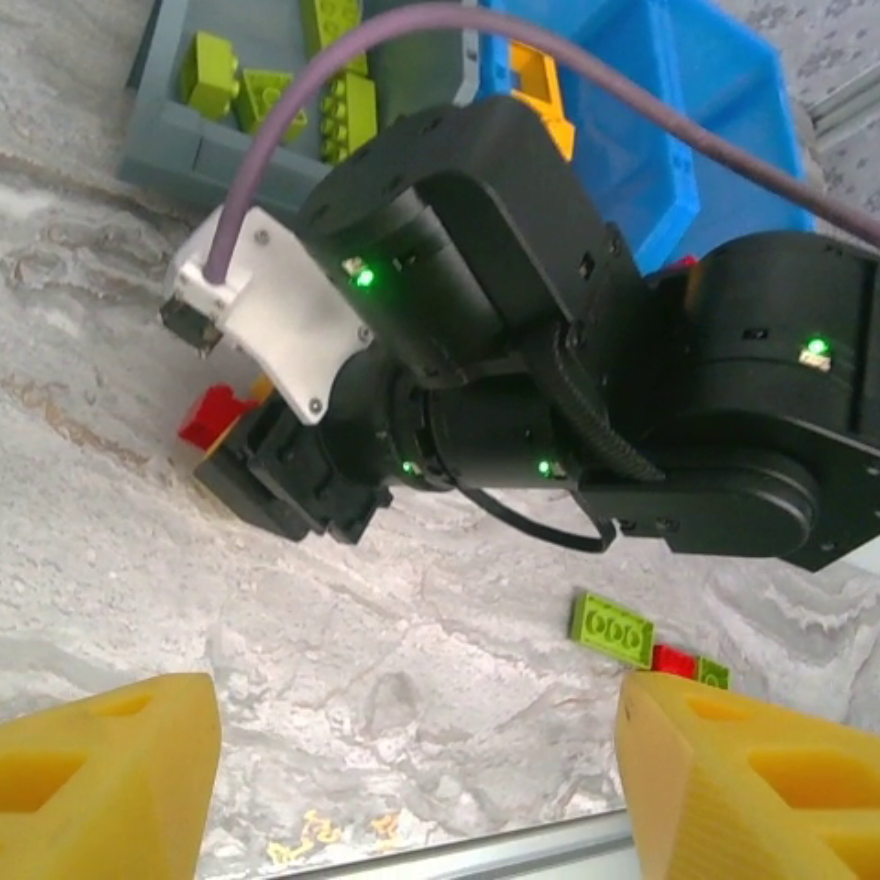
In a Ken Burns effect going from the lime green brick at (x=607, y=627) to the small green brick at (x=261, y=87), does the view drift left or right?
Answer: left
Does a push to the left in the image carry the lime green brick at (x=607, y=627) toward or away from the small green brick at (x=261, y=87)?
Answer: toward
